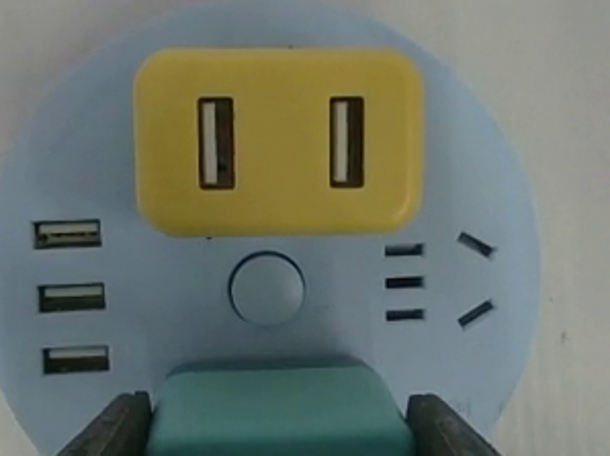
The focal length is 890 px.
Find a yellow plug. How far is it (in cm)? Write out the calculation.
Pixel: (277, 129)
Edge pixels: (136, 143), (422, 143)
Apparent size = 422 - 136 = 286 px
Actual size ≈ 4.4 cm
Distance from the camera = focal length * actual size / apparent size = 890 * 4.4 / 286 = 13.7 cm
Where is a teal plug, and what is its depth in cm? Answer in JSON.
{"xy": [283, 440], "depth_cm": 12.3}
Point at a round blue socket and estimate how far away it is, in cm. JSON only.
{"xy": [109, 293], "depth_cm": 16.3}
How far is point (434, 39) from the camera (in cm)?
21.8
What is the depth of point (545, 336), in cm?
23.1
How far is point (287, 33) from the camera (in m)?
0.188
